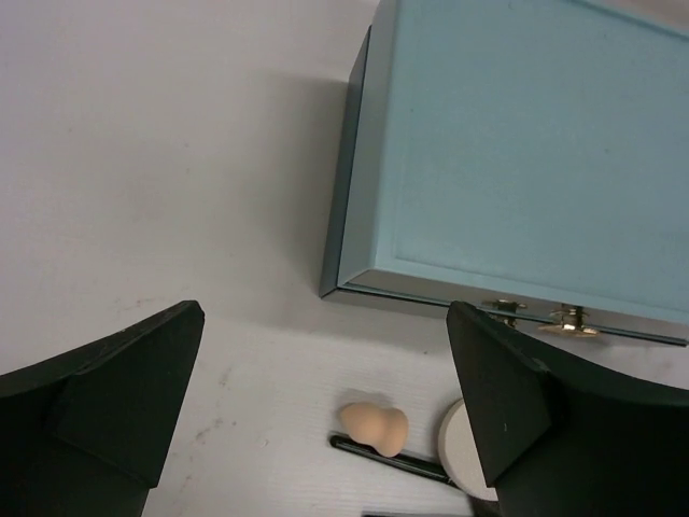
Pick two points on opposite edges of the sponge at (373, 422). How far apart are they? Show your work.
True span ≈ 3.5 cm
Edge pixels: (363, 444), (382, 406)
Apparent span = √((382 − 363)² + (444 − 406)²) = 42 px
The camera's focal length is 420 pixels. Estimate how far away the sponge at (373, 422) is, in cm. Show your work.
Depth = focal length × true span ÷ apparent span = 420 × 3.5 ÷ 42 = 35.0 cm
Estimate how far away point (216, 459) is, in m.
0.342
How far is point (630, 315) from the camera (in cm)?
27.2
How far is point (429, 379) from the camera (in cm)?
39.7
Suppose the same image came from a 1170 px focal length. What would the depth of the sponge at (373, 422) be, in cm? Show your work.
Depth = focal length × true span ÷ apparent span = 1170 × 3.5 ÷ 42 = 97.5 cm
